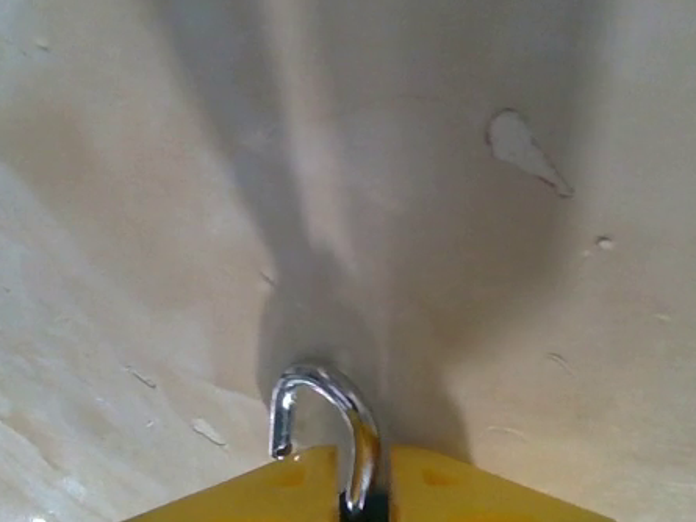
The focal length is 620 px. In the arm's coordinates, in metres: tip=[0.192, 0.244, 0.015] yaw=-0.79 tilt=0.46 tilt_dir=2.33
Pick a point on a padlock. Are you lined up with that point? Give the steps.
Padlock: pixel (326, 425)
Going straight down, the gripper lands at: (367, 471)
Gap right in the picture ≈ -0.009 m
Gap up in the picture ≈ 0.003 m
Picture right, in the arm's axes = (cos(yaw), sin(yaw)) = (cos(-0.79), sin(-0.79)) = (0.704, -0.710)
Picture up, in the arm's axes = (-sin(yaw), cos(yaw)) = (0.710, 0.704)
Move = gap right * picture right + gap up * picture up = -0.009 * (0.704, -0.710) + 0.003 * (0.710, 0.704) = (-0.004, 0.009) m
Target = tip + move = (0.192, 0.244) + (-0.004, 0.009) = (0.188, 0.253) m
Length of the move = sqrt((-0.004)^2 + 0.009^2) = 0.010 m
Lined up (within 0.02 m)? 0.010 < 0.02, so yes
